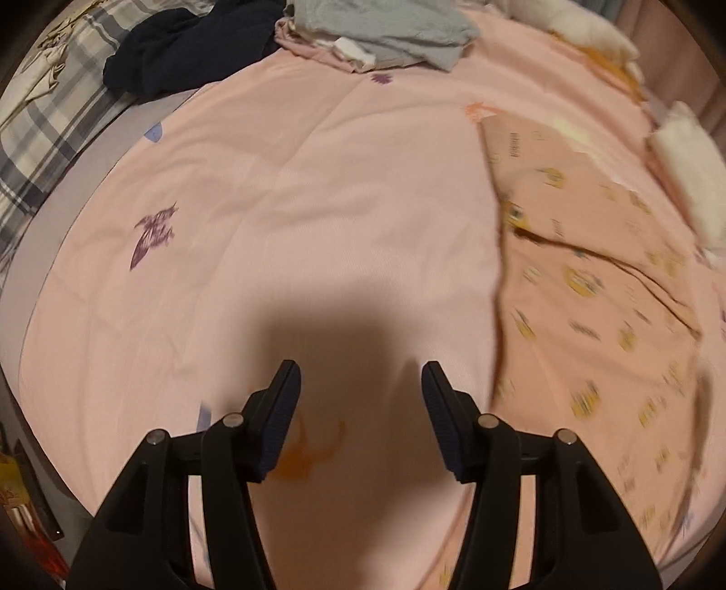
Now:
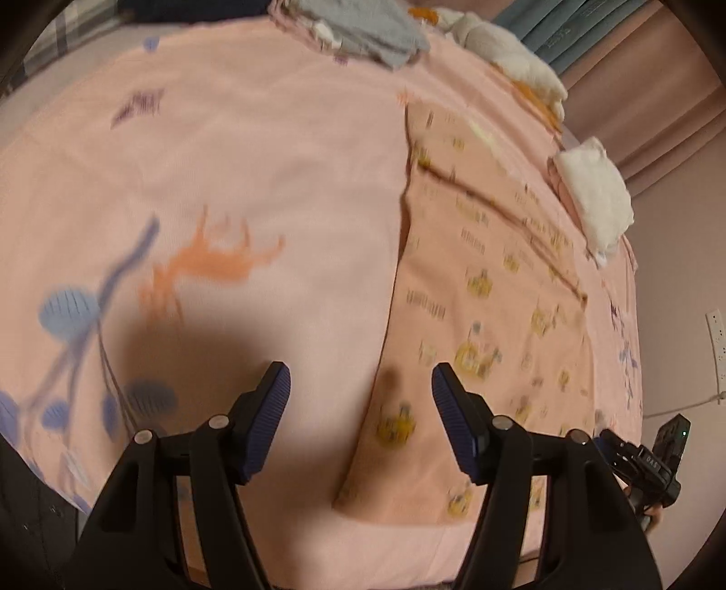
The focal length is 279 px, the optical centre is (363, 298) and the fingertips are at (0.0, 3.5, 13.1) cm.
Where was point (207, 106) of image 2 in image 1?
[228, 214]
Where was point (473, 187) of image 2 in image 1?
[582, 244]
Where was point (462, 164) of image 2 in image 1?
[566, 212]
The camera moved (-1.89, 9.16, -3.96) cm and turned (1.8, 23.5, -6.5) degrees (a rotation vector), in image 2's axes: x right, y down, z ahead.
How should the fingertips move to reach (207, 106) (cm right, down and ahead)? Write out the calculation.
In image 1: (228, 214)
Lens distortion: too large to triangulate
Depth by eye ~ 15.8 cm
Right of the camera ~ -12.6 cm
Down from the camera ~ -15.5 cm
From the fingertips = (right, down, depth) - fingertips = (-12.6, -15.5, 15.8) - (0.0, 3.5, 13.1) = (-12.6, -19.0, 2.7) cm
Between the fingers? no
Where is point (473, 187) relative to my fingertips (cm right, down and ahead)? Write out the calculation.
In image 1: (582, 244)
Lens distortion: too large to triangulate
Depth by eye ~ 25.7 cm
Right of the camera ~ 11.3 cm
Down from the camera ~ -11.5 cm
From the fingertips = (right, down, depth) - fingertips = (11.3, -11.5, 25.7) - (0.0, 3.5, 13.1) = (11.3, -15.0, 12.6) cm
Between the fingers? no
